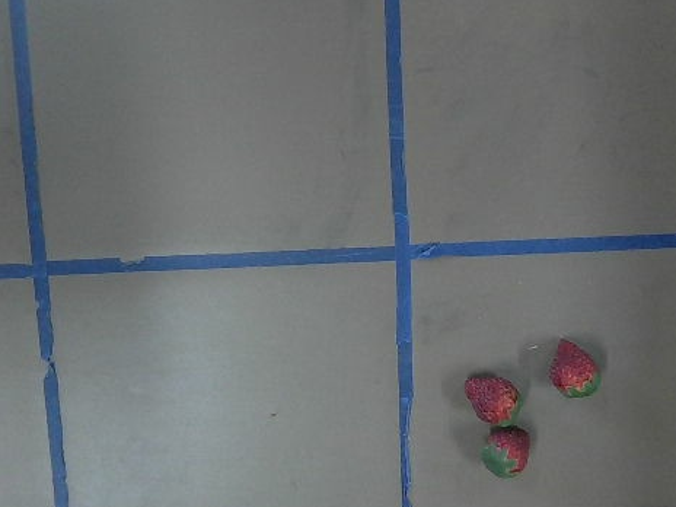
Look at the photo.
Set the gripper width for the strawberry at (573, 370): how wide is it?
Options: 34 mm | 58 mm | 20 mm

34 mm

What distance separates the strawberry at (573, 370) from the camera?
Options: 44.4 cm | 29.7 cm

44.4 cm

